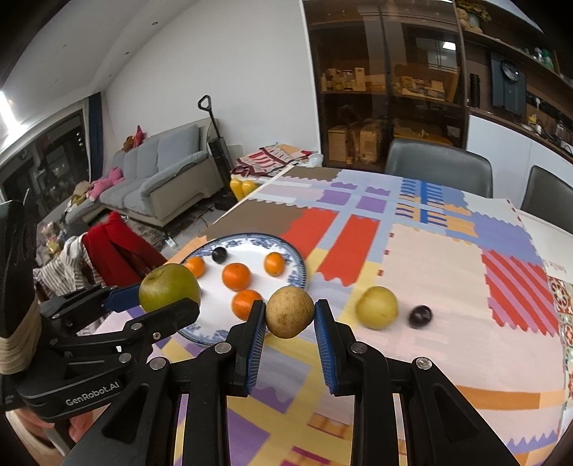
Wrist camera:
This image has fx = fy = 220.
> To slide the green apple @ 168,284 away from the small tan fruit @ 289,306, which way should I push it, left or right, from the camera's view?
left
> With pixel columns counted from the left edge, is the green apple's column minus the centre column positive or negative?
negative
